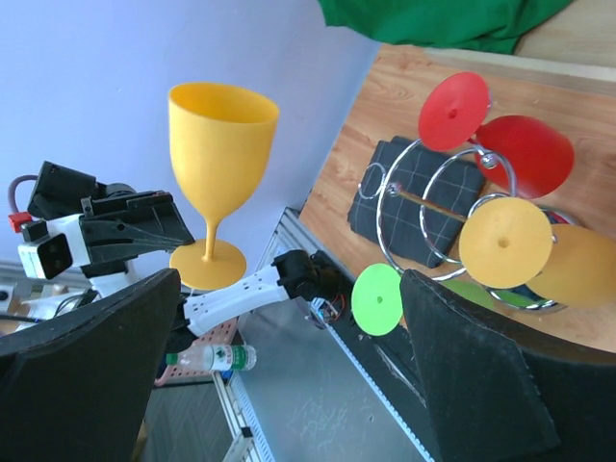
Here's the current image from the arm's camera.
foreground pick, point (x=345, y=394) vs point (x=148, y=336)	point (x=148, y=336)
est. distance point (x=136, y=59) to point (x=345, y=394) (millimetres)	763
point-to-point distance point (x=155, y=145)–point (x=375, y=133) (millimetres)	480
